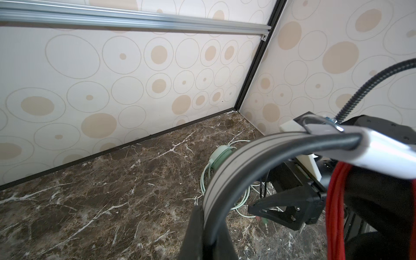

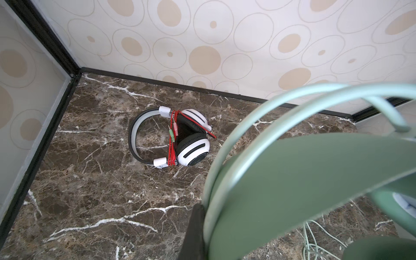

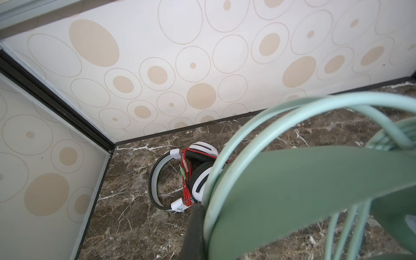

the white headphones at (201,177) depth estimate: 13.4 in
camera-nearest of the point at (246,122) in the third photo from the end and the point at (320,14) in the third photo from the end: The point at (320,14) in the third photo from the end
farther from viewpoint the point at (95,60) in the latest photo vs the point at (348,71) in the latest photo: The point at (348,71) in the latest photo
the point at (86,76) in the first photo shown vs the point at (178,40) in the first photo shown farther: The point at (178,40) in the first photo shown
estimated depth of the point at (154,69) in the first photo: 20.3 in
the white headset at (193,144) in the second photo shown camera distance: 14.2 in
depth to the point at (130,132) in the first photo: 24.3 in
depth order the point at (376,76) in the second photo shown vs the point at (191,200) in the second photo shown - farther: The point at (376,76) in the second photo shown
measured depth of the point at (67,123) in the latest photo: 19.2 in
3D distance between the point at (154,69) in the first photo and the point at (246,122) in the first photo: 22.8 in
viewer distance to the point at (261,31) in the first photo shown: 26.2 in
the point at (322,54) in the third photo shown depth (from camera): 17.4 in
